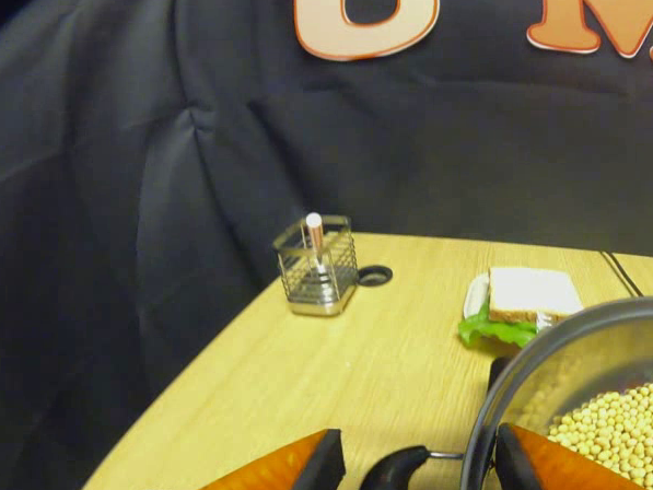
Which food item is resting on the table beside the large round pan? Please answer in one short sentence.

A sandwich with a green leaf is resting on the table beside the pan.

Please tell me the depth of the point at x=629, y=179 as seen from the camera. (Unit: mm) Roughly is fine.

373

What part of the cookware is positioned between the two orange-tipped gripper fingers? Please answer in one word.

Handle

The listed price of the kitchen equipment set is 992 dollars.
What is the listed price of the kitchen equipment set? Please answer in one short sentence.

The listed price of the kitchen equipment set is 992 dollars.

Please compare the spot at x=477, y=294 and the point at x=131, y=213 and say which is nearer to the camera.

spot at x=477, y=294

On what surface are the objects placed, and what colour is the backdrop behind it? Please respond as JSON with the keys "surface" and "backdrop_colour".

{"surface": "wooden table", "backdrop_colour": "black"}

